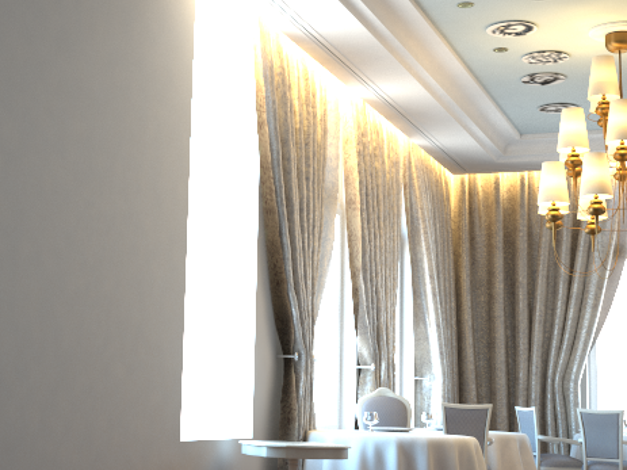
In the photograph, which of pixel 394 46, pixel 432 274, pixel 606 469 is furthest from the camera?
pixel 432 274

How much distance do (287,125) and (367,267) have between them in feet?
8.47

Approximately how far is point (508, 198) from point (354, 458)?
278 inches

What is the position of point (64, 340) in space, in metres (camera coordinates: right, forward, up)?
(-1.44, 6.86, -0.61)

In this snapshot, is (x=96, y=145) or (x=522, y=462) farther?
(x=522, y=462)

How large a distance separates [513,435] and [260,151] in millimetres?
4339

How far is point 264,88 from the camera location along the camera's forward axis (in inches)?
392

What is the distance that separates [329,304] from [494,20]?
3.59m

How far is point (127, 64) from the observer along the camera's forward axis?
771 centimetres

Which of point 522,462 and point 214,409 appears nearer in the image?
point 214,409

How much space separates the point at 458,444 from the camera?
387 inches

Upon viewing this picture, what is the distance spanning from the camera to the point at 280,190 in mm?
9934

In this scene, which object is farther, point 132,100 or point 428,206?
point 428,206

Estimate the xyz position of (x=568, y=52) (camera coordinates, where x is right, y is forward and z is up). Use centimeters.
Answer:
(231, 1133, 168)

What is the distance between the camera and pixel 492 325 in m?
15.5

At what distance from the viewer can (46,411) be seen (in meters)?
6.66

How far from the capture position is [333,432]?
9.82 metres

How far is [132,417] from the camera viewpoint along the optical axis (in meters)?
7.65

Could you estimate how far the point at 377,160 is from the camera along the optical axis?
12.7m

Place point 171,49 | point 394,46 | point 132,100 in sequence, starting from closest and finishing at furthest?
point 132,100
point 171,49
point 394,46

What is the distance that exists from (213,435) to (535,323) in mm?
6635

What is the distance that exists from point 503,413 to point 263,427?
6085mm

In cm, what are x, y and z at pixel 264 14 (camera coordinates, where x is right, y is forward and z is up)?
(-38, 941, 173)
